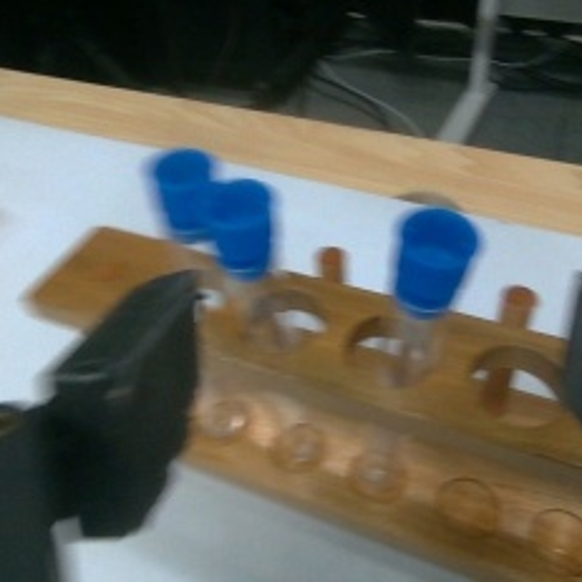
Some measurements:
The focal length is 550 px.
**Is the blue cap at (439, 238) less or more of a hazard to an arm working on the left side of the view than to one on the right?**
Less

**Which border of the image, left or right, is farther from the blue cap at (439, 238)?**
Left

